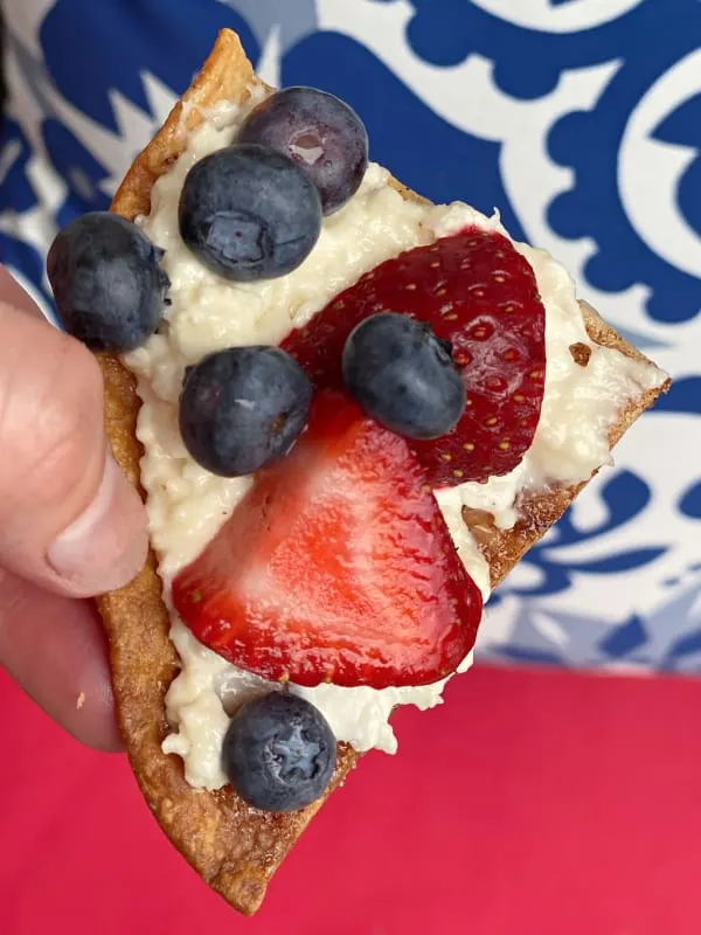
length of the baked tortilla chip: 9.6 centimeters.
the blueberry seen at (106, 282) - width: 1.5 centimeters.
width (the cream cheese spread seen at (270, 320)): 4.5 centimeters.
